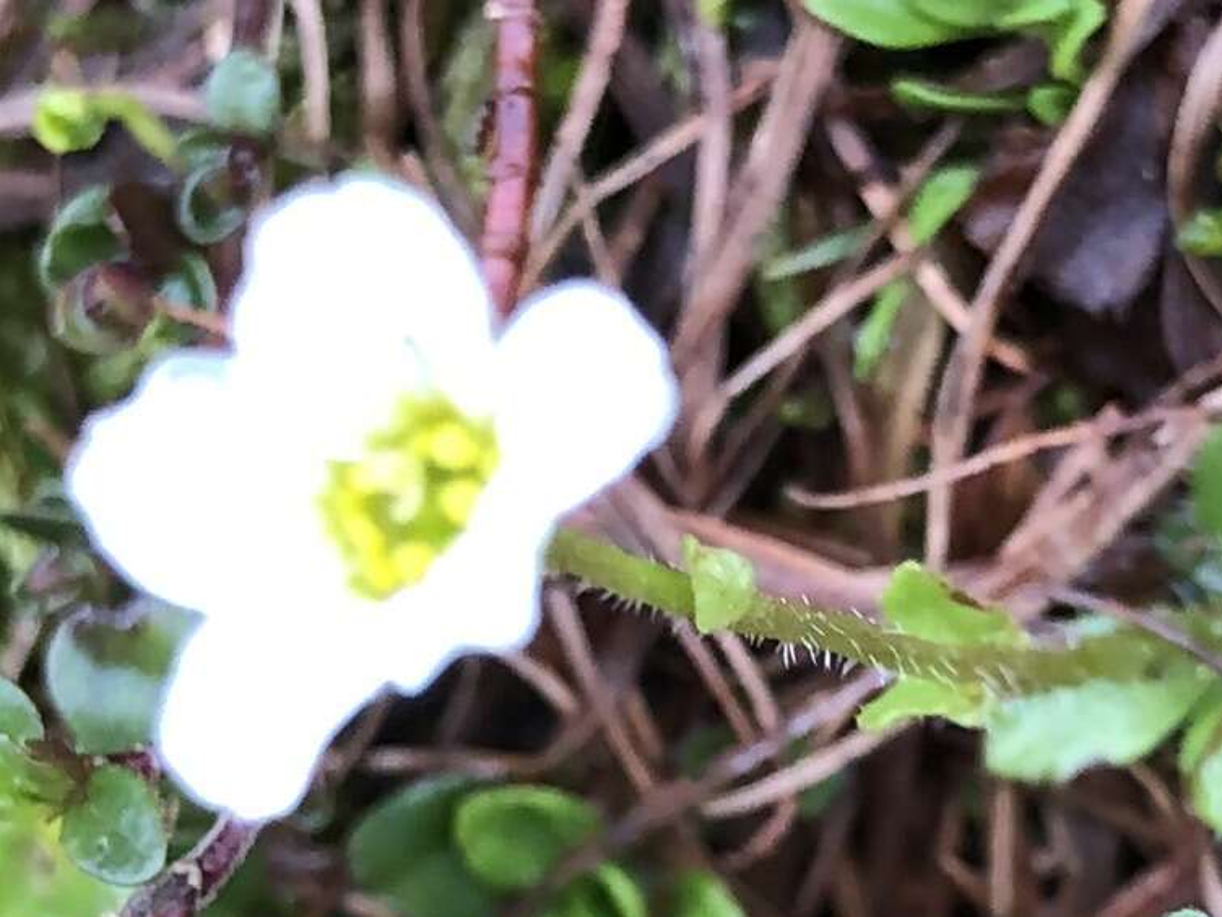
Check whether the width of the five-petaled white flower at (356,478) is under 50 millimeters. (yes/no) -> yes
